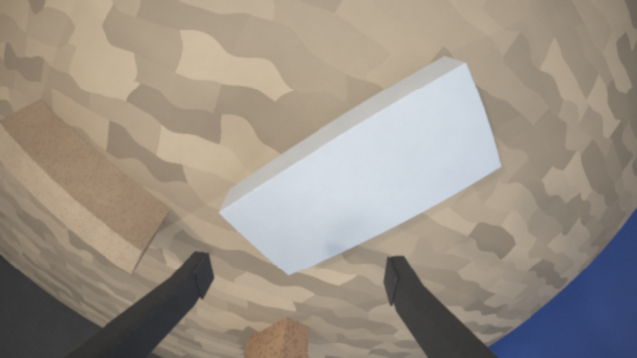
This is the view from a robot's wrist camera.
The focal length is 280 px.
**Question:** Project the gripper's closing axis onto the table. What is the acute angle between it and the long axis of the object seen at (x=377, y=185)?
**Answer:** 34°.

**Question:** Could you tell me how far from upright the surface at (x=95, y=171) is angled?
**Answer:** 0°.

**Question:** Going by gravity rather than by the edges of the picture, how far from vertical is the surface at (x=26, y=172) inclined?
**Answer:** 90°.

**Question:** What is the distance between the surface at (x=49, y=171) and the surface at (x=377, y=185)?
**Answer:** 23.0 cm.

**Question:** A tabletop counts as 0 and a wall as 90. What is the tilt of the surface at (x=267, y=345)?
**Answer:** 90°.

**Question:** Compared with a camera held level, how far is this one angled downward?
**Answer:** 59°.

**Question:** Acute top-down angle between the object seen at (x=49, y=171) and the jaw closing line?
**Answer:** 42°.

